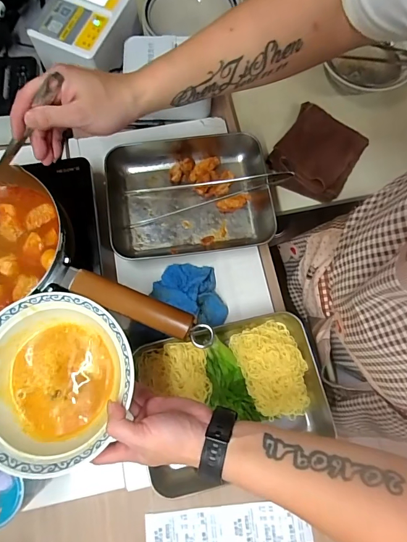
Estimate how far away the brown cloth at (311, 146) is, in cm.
69.0
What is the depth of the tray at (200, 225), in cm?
58.3
